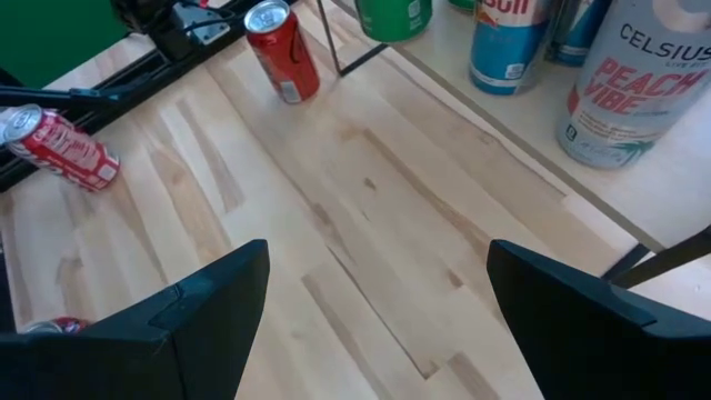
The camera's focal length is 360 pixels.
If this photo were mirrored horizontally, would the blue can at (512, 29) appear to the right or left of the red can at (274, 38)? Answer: left
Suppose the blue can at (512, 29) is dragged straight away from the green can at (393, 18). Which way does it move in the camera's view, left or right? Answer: right
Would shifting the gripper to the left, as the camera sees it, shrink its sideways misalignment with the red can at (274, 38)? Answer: yes
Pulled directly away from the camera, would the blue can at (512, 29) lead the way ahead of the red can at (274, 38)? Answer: no
